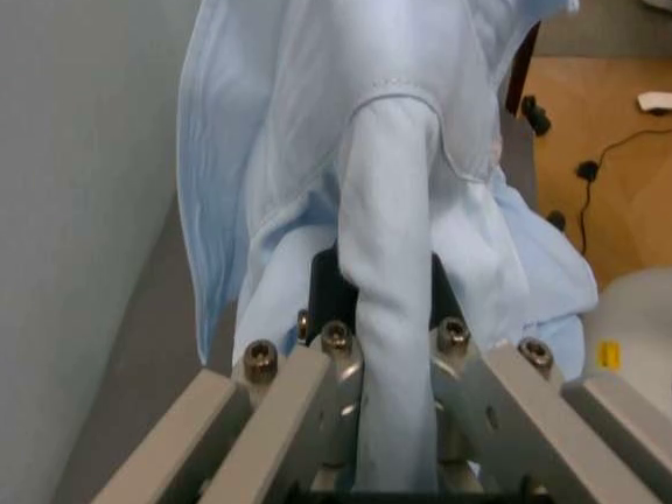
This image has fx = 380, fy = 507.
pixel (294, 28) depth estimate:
5 in.
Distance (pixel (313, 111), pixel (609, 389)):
4 in.
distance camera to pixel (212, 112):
6 in.
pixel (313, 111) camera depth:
5 in.
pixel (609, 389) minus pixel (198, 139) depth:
-3 in.
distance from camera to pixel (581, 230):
40 in.
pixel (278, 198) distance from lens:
6 in.
